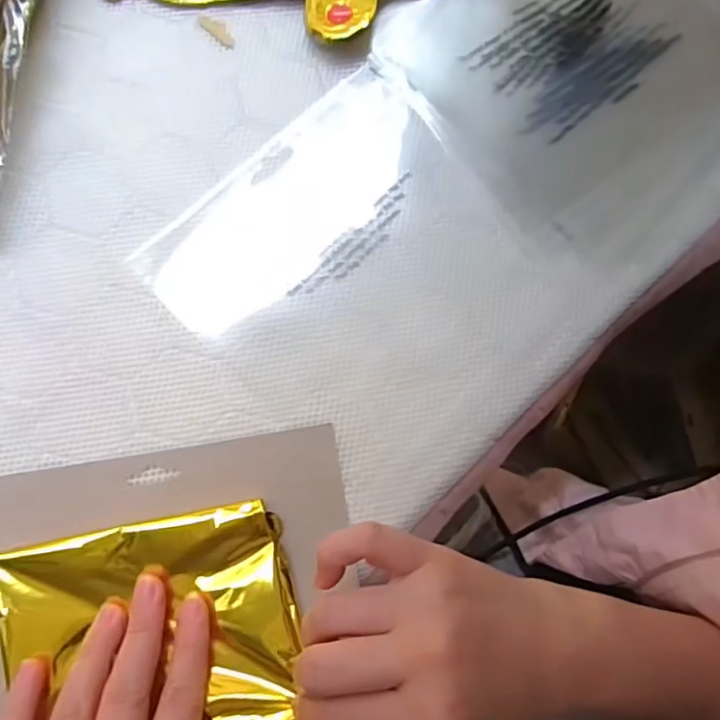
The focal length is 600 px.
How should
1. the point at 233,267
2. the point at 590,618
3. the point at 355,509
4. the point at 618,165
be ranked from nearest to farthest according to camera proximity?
the point at 590,618
the point at 355,509
the point at 233,267
the point at 618,165

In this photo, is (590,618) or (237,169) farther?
(237,169)

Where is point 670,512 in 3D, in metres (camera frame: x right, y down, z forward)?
(0.182, 0.092, 0.351)

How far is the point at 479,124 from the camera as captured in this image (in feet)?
1.241

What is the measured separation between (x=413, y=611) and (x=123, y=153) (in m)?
0.296

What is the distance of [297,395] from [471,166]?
0.565 feet

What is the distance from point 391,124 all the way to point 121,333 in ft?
0.654

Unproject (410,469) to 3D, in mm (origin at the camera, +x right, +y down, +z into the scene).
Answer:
(27, 61, 319)

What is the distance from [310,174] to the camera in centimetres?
35.8

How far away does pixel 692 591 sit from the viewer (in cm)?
31.1

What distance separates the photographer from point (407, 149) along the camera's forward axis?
0.367 meters

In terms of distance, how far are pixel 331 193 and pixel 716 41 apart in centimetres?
27.1

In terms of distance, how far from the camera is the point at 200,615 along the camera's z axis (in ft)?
0.901

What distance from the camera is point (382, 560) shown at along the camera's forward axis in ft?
0.776

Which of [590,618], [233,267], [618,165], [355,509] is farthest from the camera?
[618,165]

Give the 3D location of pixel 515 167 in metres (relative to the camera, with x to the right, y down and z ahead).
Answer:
(0.092, -0.112, 0.373)

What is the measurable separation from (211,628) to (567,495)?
36.1 centimetres

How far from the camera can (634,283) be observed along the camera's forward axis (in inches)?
14.35

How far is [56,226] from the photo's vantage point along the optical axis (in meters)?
0.335

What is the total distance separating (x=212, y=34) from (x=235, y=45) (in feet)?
0.051

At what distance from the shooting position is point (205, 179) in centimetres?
35.3

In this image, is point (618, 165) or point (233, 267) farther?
point (618, 165)
